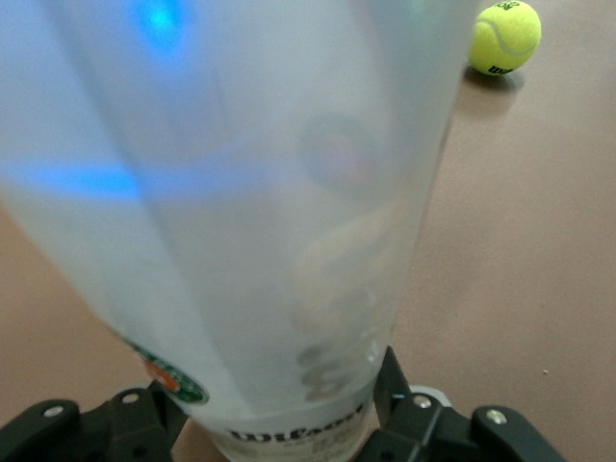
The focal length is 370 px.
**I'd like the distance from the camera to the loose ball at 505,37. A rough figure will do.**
Approximately 351 mm.

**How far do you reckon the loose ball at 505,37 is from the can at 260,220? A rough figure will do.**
Just about 398 mm.

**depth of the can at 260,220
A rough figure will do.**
Maybe 57 mm.

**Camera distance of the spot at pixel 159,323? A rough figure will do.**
About 66 mm.

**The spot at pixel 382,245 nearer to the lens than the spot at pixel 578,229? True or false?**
true

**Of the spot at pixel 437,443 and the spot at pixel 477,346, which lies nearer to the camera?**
The closer one is the spot at pixel 437,443.

